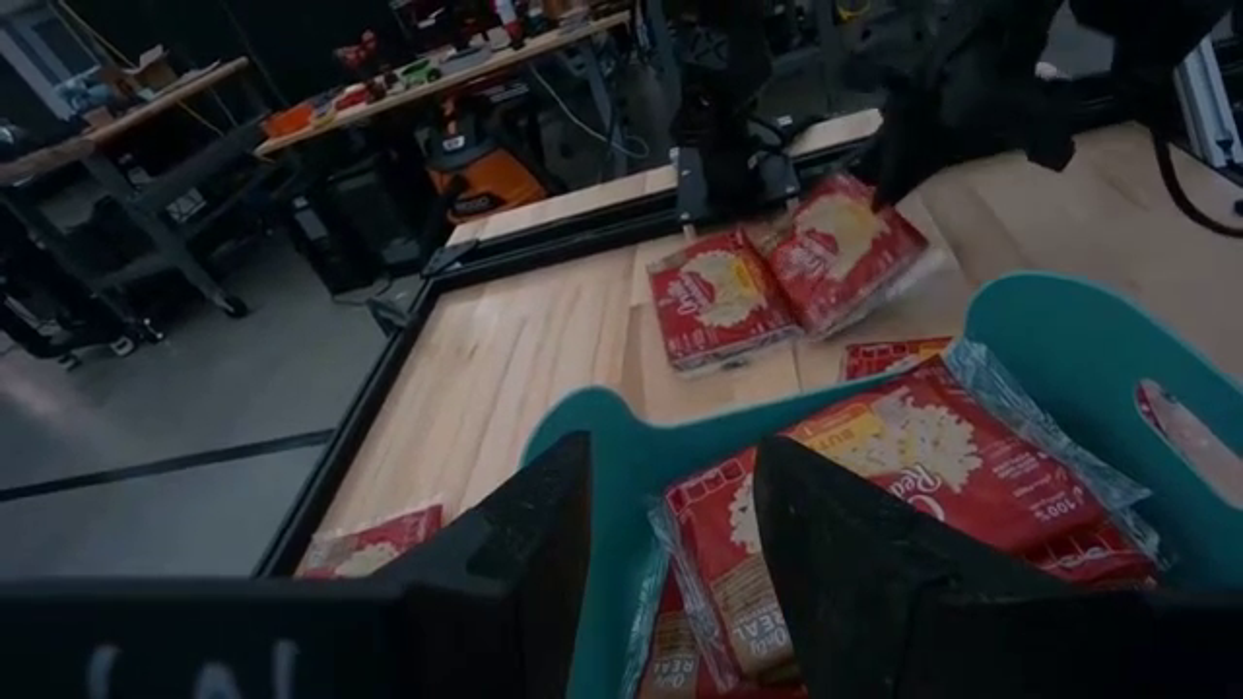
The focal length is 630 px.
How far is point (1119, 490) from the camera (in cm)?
25.3
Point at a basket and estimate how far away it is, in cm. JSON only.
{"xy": [1069, 332], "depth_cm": 28.2}
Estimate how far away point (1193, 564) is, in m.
0.233
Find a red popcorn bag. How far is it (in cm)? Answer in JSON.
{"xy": [723, 313], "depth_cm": 51.9}
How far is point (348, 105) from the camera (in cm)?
296.4
